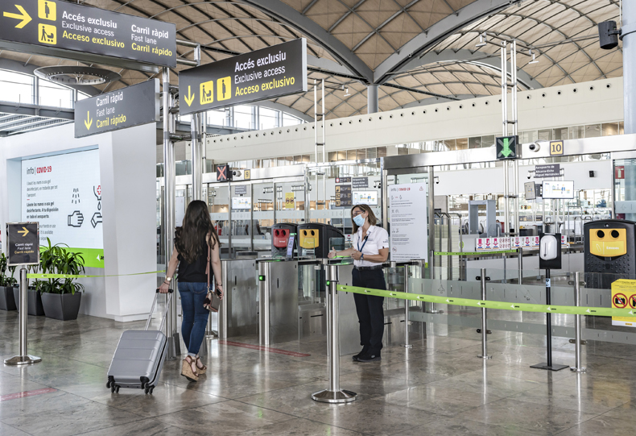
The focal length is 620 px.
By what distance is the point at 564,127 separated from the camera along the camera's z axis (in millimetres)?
21219

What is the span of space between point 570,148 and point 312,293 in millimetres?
3936

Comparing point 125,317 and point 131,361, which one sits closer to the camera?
point 131,361

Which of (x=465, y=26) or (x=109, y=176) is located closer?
(x=109, y=176)

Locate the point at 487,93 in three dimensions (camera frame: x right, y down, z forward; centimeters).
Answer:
(1132, -828, 4119)

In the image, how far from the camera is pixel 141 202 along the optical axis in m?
9.41

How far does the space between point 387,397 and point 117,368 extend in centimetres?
223

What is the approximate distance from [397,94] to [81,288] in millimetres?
35476

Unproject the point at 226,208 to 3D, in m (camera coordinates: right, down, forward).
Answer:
(-2.35, -0.25, 15.87)

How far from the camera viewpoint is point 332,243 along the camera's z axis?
9148 mm

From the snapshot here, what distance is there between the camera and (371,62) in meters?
29.1

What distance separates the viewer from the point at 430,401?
4.75m

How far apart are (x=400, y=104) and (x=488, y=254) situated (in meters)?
33.3

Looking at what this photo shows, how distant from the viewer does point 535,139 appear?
22.3m

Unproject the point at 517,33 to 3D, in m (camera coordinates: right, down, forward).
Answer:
(9.73, -9.00, 30.09)

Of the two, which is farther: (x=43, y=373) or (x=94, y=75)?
(x=94, y=75)

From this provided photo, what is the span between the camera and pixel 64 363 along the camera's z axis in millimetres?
6281

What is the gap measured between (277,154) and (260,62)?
23.0 m

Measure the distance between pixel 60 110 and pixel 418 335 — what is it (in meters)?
30.2

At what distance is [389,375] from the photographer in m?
5.67

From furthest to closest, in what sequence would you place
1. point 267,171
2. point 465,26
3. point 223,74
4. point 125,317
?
point 465,26 → point 267,171 → point 125,317 → point 223,74

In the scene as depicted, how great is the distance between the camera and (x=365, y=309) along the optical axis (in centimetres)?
652

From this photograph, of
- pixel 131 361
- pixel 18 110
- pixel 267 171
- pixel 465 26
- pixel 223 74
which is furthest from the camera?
pixel 18 110
